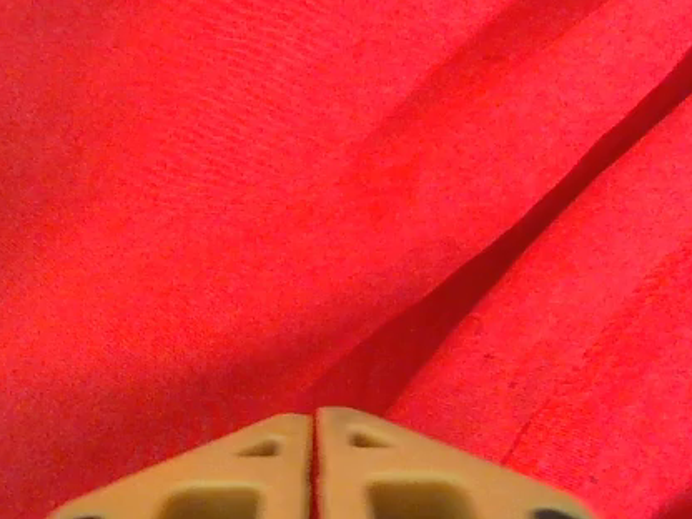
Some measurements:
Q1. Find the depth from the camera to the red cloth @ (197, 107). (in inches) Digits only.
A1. 4.8

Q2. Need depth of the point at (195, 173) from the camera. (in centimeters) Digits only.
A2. 12.2

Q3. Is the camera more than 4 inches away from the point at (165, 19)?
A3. yes

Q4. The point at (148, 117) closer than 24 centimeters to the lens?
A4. yes

